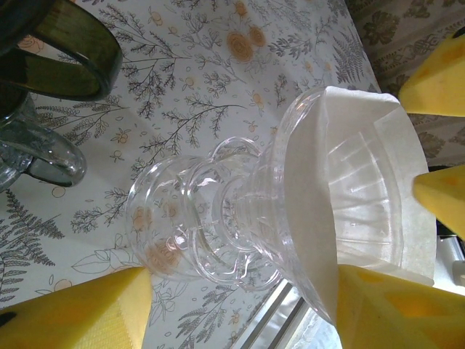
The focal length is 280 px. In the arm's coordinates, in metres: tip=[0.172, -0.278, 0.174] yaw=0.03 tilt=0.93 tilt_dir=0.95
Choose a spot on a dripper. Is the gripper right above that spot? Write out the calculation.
Dripper: at (195, 218)
Where the gripper would land: (107, 260)
Error right in the picture: about 0.075 m
Error up in the picture: about 0.036 m
Picture right, in the arm's axes = (cos(yaw), sin(yaw)) = (cos(0.03), sin(0.03)) = (1.000, 0.030)
Picture up, in the arm's axes = (-sin(yaw), cos(yaw)) = (-0.030, 1.000)
Move = error right * picture right + error up * picture up = 0.075 * (1.000, 0.030) + 0.036 * (-0.030, 1.000) = (0.074, 0.038) m
Target = tip + move = (0.172, -0.278) + (0.074, 0.038) = (0.246, -0.240) m
Length of the move = sqrt(0.074^2 + 0.038^2) = 0.083 m
Lined up (within 0.02 m)? 0.083 >= 0.02, so no
